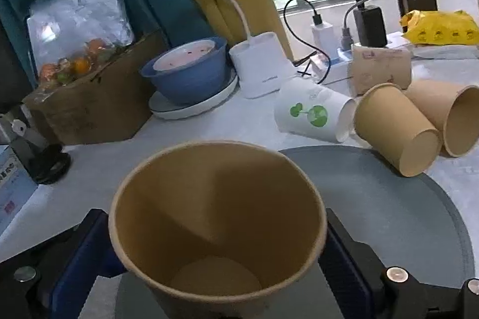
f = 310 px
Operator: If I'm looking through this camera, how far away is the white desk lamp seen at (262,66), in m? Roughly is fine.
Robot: The depth is 0.53 metres.
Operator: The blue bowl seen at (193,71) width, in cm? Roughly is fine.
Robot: Approximately 13 centimetres.
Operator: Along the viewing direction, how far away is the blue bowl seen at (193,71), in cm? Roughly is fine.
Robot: 50 centimetres or so.
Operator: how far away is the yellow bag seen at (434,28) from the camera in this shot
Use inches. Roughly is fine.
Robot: The depth is 14 inches.
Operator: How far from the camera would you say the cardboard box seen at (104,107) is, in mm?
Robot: 510 millimetres or so.
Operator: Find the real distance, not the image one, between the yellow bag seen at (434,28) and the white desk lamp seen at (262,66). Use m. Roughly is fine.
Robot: Close to 0.31 metres.
